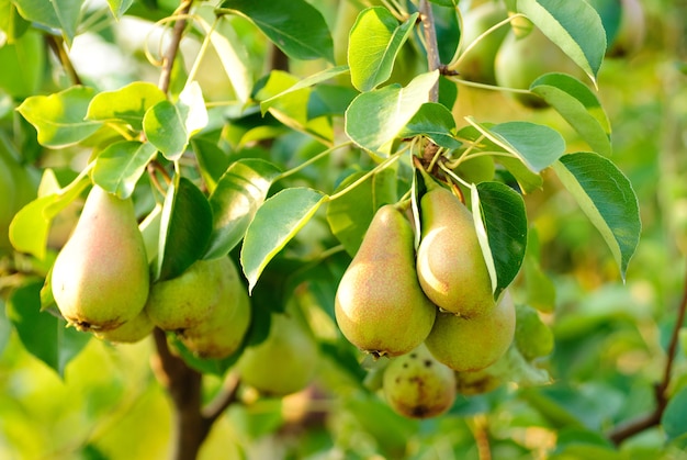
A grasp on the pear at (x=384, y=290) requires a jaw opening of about 52 mm.
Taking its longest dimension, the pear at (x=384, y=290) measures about 92 mm.
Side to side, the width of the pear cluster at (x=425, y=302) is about 108 mm.
